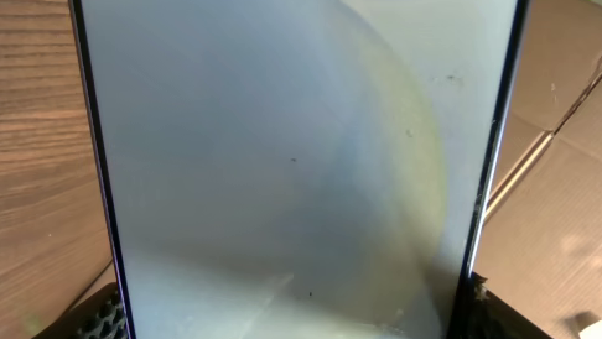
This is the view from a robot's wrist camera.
The z-distance from the camera to point (x=415, y=181) is 0.08 m.
The actual distance between point (x=517, y=120) and point (x=415, y=181) is close to 0.82 m.
The camera is separated from point (x=517, y=120) by 0.79 m.
Point (x=170, y=213) is at a depth of 0.08 m.
The camera sees point (x=239, y=98) at a depth of 0.07 m.
Point (x=321, y=22) is at a depth of 0.07 m.
From where the picture was taken, point (x=164, y=152) is about 0.07 m away.
